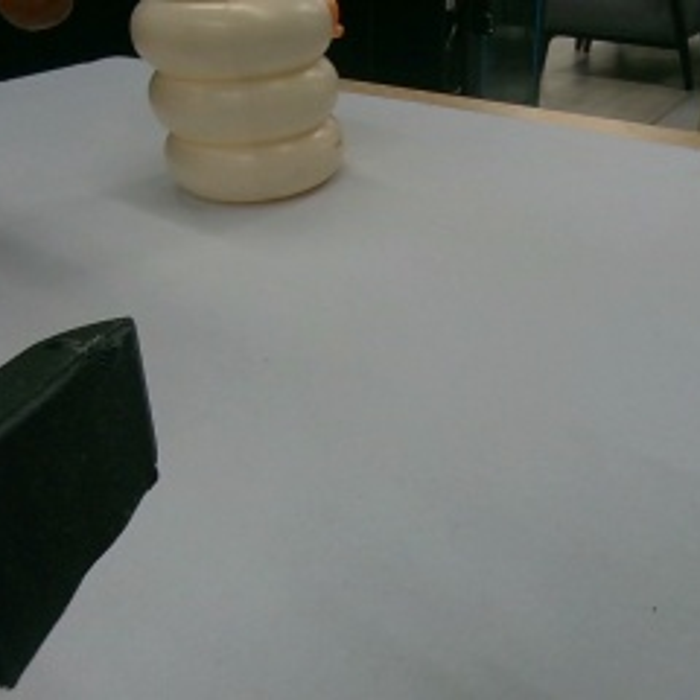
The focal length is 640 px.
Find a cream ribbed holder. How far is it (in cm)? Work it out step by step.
Position in the image: (246, 80)
Edge pixels: (150, 100), (333, 100)
Apparent size = 333 - 150 = 183 px
Physical size: about 9.5 cm
Depth = focal length * physical size / apparent size = 640 * 9.5 / 183 = 33.2 cm
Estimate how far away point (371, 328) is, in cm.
25.3
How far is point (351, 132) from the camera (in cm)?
45.3
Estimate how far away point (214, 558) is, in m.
0.168
